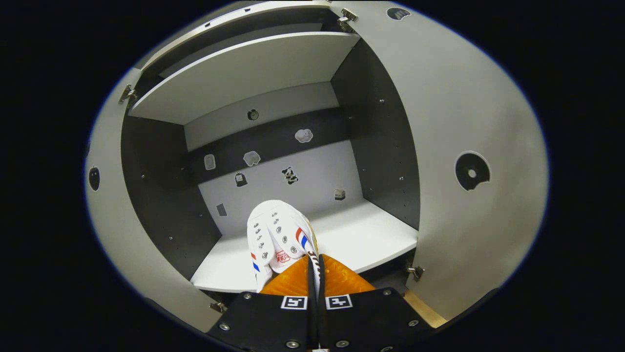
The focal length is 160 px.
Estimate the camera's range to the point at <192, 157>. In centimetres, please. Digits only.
36.7
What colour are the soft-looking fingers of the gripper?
Orange
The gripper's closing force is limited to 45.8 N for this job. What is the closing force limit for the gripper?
45.8 N
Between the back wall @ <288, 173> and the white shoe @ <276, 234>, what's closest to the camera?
white shoe
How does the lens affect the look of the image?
It is a wide fisheye-style view, with curved edges and black corners.
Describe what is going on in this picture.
A gripper is at or near a white shoe with red and blue stripes inside an open cabinet. The cabinet has white shelves and dark side panels, and small patches or stickers are scattered over its back and doors. The doors stand open on both sides.
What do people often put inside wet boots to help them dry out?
Crumpled newspaper
